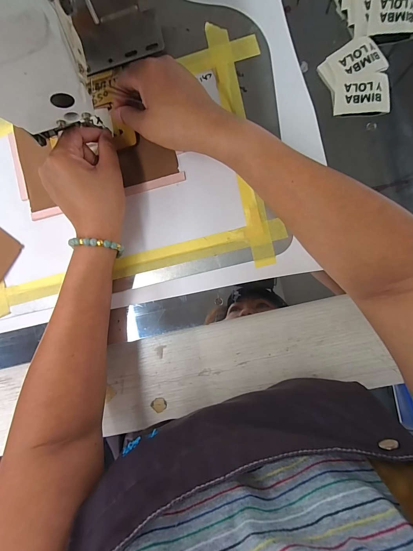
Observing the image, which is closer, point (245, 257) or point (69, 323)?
point (69, 323)

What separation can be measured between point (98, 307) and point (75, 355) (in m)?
0.052

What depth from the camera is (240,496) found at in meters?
0.188

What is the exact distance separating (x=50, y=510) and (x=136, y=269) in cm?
22.4

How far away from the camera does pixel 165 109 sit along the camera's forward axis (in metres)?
0.254

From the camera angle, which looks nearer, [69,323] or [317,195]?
[317,195]

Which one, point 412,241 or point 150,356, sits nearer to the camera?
point 412,241

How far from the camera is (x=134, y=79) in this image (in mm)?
261

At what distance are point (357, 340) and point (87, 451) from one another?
312mm

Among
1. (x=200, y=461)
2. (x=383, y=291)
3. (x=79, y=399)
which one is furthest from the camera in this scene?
(x=79, y=399)

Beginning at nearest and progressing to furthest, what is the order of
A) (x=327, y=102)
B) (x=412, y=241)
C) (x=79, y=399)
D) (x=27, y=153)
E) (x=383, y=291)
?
(x=412, y=241) → (x=383, y=291) → (x=79, y=399) → (x=327, y=102) → (x=27, y=153)

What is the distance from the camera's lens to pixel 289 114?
1.015 ft

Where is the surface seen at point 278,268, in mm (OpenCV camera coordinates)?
(81, -8, 310)

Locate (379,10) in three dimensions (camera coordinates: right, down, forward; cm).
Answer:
(18.1, -27.8, 28.7)

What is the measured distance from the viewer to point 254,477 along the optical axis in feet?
0.661

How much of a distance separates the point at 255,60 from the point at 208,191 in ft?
0.513

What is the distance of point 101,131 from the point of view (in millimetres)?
304

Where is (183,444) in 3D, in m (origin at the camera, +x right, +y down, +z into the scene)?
(-0.018, 0.132, 0.214)

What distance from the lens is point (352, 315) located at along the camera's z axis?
0.315m

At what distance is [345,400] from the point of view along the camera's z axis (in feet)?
0.761

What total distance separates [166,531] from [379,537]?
12.6 cm

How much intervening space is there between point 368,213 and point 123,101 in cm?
27.6

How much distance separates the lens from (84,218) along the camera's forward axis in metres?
0.278
